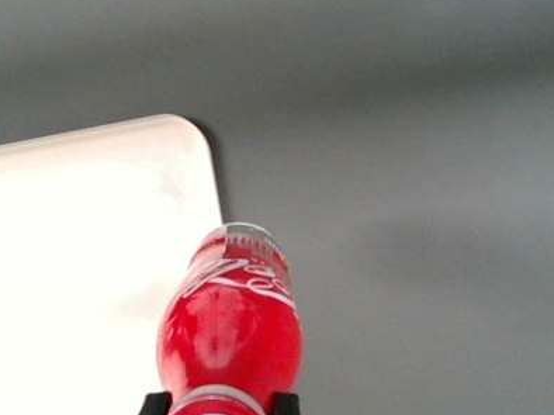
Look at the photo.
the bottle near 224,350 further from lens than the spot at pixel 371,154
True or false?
false
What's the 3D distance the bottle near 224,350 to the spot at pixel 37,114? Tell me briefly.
Around 38.4 cm, point to point.
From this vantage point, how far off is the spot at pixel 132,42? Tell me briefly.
Somewhere near 45.2 cm.
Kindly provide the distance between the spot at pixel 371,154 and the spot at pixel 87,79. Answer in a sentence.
The distance is about 24.6 cm.
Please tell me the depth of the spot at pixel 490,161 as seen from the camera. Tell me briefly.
About 44.7 cm from the camera.
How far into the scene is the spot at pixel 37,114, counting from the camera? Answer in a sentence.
It's roughly 45.9 cm from the lens.
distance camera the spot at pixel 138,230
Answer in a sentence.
The spot at pixel 138,230 sits about 46.2 cm away.
